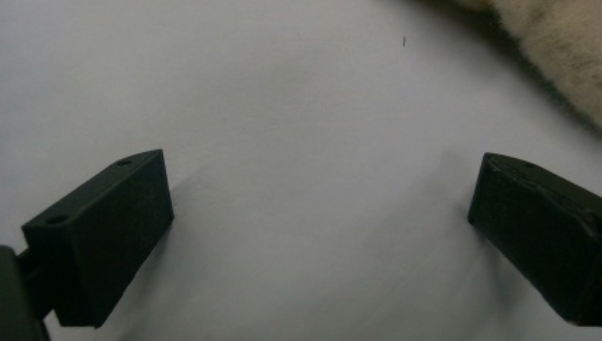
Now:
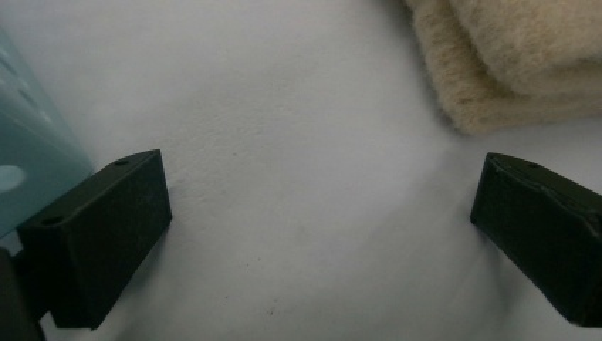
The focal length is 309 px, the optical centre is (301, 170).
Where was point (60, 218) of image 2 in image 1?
on the gripper
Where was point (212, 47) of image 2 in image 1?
[133, 112]
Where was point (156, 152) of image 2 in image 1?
on the gripper
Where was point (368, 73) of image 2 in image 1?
[302, 139]
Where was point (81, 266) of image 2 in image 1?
on the gripper
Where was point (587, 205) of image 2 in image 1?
on the gripper
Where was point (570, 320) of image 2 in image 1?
on the gripper
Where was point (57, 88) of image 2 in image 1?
out of view
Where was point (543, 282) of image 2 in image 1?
on the gripper
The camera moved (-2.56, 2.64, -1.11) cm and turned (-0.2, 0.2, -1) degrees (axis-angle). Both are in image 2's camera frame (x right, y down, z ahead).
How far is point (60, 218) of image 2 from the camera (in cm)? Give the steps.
Same point in image 1: it moves with the camera, so can't triangulate
Depth by eye: about 5.4 cm
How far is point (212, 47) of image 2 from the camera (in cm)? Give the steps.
Same point in image 1: (133, 112)
Lens distortion: small
With the camera's turn undone = (133, 112) rotated by (0.2, -0.2, 1) degrees = (133, 108)
Shift in x = 133 - 212 = -79 px
Pixels from centre = 133 - 301 = -168 px
Depth = (focal length * move right - pixels from centre * move ahead) / shift = (309 * (-2.56) - (-168) * (-1.11)) / (-79) = (-791.04 - 186.48) / (-79) = -977.52 / (-79) = 12.4 cm
